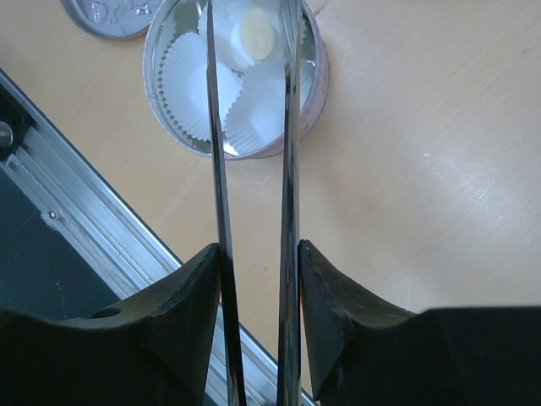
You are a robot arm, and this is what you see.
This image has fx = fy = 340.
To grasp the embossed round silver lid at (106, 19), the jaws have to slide left.
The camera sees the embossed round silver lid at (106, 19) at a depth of 32.0 centimetres.
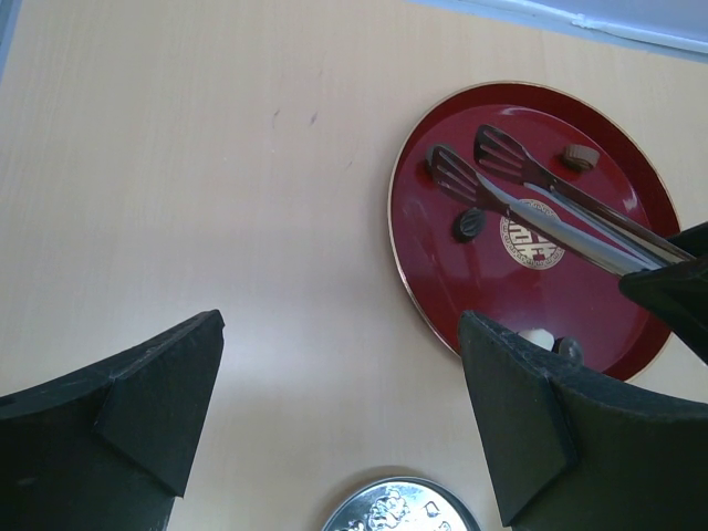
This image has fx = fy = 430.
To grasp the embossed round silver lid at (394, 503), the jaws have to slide right.
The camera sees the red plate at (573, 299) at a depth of 40.0 centimetres.
